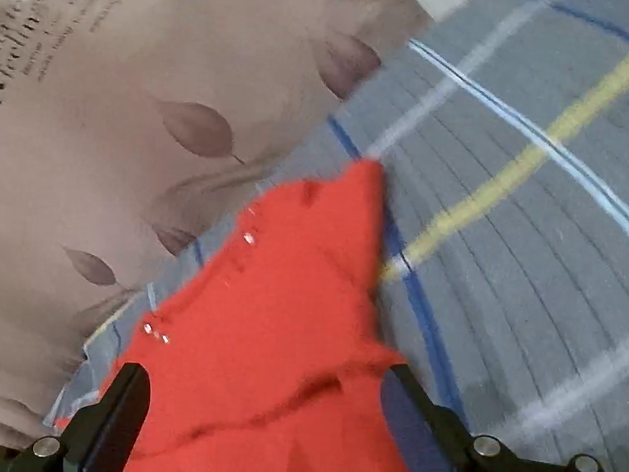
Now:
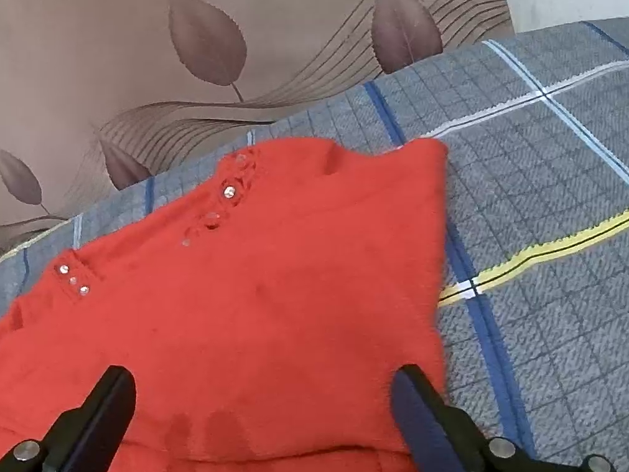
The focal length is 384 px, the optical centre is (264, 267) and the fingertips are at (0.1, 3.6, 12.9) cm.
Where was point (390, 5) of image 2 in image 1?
[324, 47]
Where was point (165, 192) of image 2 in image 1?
[209, 249]
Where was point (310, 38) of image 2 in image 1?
[275, 98]
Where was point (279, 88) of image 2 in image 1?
[267, 144]
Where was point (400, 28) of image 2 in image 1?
[340, 62]
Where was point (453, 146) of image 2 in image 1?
[389, 151]
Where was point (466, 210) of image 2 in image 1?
[401, 202]
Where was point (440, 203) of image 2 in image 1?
[382, 203]
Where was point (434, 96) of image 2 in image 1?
[375, 110]
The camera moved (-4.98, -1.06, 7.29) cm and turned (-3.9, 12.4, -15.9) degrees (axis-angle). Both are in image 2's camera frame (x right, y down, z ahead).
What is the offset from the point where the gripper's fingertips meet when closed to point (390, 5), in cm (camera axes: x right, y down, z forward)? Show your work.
Match in image 1: (324, 47)
Lens distortion: too large to triangulate
Depth ~ 22.4 cm
Right of the camera ~ 9.3 cm
Down from the camera ~ -19.4 cm
Offset = (right, down, depth) - fingertips = (9.3, -19.4, 22.4) - (0.1, 3.6, 12.9) = (9.2, -23.0, 9.5) cm
If I closed now, would that point be between the fingertips? no
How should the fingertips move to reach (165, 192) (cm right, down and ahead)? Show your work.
Match in image 1: (209, 249)
Lens distortion: too large to triangulate
Depth ~ 31.9 cm
Right of the camera ~ -8.6 cm
Down from the camera ~ -6.4 cm
Offset = (right, down, depth) - fingertips = (-8.6, -6.4, 31.9) - (0.1, 3.6, 12.9) = (-8.7, -10.0, 19.0) cm
If I closed now, would that point be between the fingertips? no
